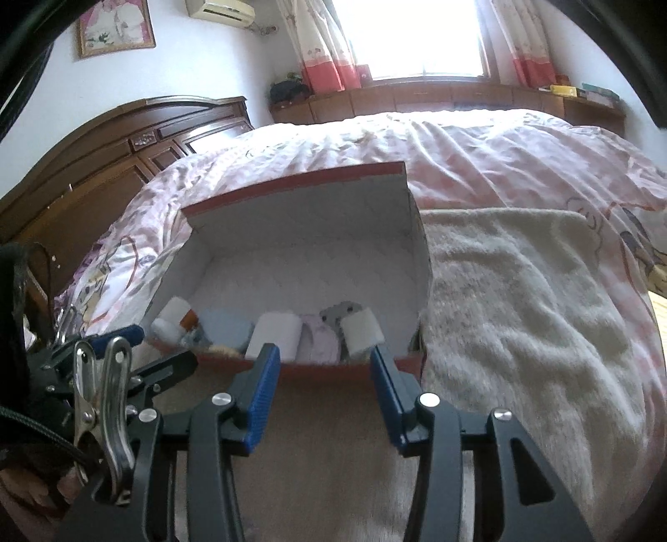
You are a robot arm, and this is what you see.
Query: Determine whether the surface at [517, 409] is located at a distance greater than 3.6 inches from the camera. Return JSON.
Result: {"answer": true}
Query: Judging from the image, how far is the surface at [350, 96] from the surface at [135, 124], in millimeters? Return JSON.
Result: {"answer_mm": 1763}
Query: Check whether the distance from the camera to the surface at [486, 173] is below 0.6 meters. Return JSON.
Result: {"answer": true}
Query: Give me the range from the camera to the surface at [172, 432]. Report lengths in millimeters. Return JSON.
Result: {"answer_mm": 62}
